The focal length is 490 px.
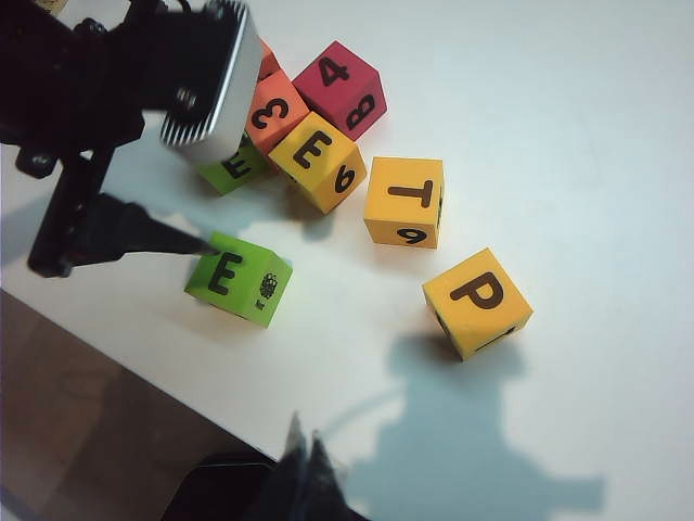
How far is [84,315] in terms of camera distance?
425 millimetres

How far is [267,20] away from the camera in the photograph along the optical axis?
1.604 ft

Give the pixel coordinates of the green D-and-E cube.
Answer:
[233, 166]

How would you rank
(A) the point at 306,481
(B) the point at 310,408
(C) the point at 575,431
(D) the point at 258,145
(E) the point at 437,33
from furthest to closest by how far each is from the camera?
(E) the point at 437,33 → (D) the point at 258,145 → (B) the point at 310,408 → (C) the point at 575,431 → (A) the point at 306,481

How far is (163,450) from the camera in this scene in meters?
1.153

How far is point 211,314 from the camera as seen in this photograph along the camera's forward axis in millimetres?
401

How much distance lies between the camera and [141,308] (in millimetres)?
416

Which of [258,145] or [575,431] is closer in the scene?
[575,431]

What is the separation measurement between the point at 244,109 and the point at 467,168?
0.239 m

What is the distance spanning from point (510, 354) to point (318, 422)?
145mm

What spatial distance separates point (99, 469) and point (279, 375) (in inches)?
41.35

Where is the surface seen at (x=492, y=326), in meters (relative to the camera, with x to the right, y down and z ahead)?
(0.087, 0.042, 0.306)

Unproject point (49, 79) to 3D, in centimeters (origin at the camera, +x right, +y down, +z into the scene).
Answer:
(-13.1, -7.7, 21.3)

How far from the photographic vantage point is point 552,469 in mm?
320

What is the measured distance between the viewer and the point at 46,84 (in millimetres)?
213

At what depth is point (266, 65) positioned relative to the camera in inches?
16.26

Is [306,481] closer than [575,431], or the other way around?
[306,481]

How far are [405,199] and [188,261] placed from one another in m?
0.198
